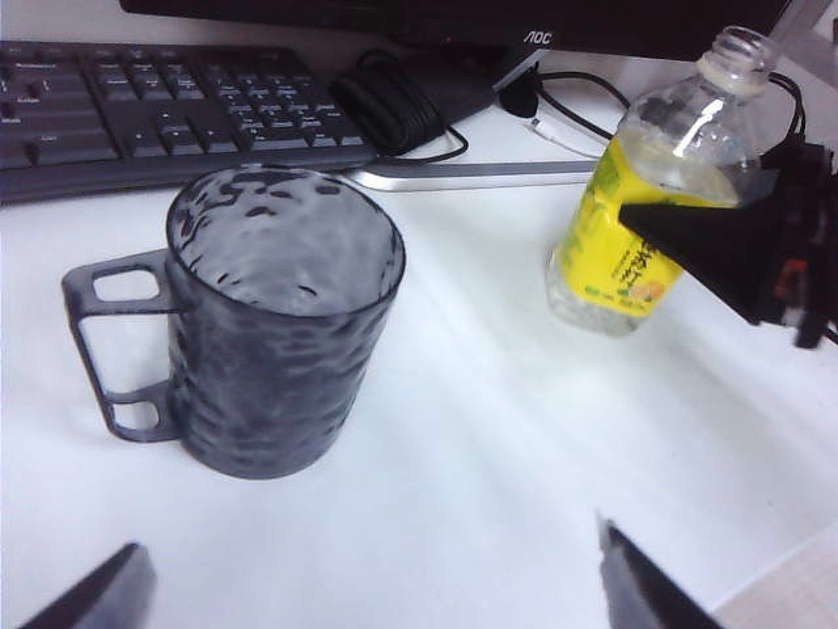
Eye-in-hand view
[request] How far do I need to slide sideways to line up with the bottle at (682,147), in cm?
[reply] right by 12.9 centimetres
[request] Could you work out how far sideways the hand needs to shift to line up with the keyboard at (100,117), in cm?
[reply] left by 17.1 centimetres
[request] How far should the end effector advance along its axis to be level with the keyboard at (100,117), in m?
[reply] around 0.268 metres
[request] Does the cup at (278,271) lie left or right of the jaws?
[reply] left
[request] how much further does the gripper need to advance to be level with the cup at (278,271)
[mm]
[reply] around 122 millimetres
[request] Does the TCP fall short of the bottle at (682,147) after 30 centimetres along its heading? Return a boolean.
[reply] false
